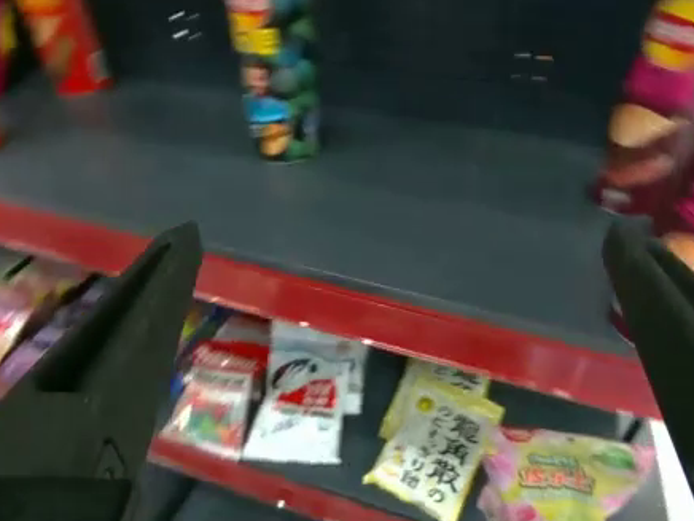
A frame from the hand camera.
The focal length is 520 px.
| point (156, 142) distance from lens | 59.6 centimetres |
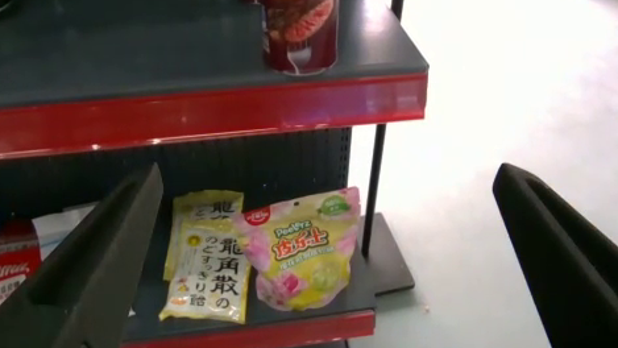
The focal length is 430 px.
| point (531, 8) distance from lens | 242.2 centimetres |
